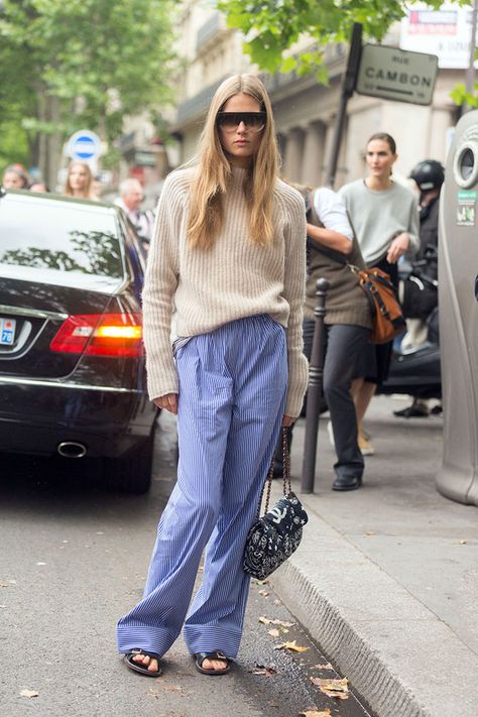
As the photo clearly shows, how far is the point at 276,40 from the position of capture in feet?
44.5

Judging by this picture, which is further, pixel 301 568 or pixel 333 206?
pixel 333 206

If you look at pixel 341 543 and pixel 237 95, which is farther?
pixel 341 543

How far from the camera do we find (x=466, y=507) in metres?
9.42

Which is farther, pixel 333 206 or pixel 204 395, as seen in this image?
pixel 333 206

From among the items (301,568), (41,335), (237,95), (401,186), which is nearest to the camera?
(237,95)

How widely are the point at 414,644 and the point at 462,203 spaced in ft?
13.0

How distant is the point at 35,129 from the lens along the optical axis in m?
64.7

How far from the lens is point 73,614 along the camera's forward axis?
6.47 metres

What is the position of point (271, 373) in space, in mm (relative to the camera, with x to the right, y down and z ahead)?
(103, 48, 5558)

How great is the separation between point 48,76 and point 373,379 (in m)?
49.4

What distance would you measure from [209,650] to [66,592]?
1278 millimetres

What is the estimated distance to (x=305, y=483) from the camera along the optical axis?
31.4 feet

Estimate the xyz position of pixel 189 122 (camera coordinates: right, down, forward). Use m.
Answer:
(-2.20, -10.40, 77.61)

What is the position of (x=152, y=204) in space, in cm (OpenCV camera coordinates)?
(-217, -388, 4430)

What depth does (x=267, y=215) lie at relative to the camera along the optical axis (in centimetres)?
549

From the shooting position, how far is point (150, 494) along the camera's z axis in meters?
9.71

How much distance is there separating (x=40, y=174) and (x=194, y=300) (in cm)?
6097

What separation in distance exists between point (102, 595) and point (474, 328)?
3146mm

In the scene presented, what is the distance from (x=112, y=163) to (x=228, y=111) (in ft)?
215

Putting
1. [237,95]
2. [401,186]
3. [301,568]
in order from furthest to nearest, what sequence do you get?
[401,186]
[301,568]
[237,95]

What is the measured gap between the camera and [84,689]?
536cm

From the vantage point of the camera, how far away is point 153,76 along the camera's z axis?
211ft
